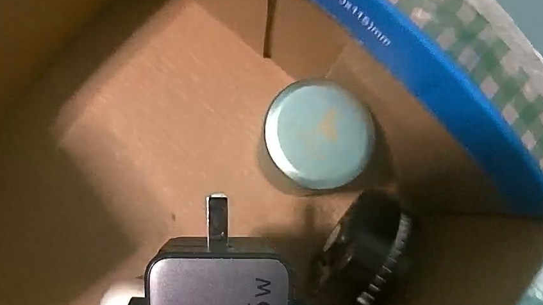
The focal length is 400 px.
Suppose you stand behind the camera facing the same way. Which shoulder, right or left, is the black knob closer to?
Right
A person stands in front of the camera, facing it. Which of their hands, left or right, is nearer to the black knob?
Left
